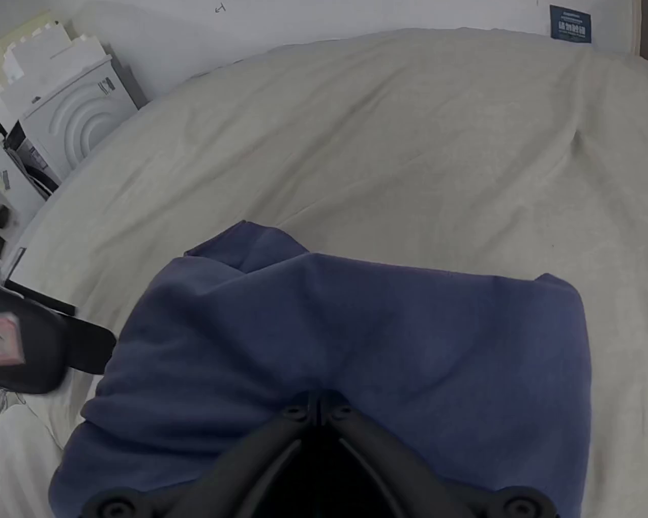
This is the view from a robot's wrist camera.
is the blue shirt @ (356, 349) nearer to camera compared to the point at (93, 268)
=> yes
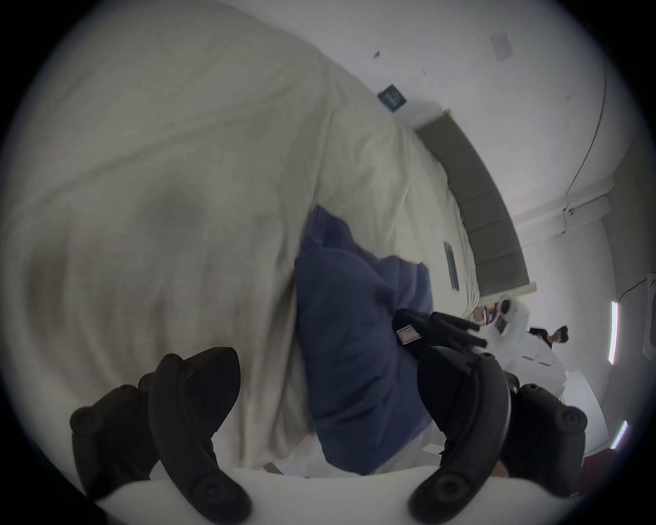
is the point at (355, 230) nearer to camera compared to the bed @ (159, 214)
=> no
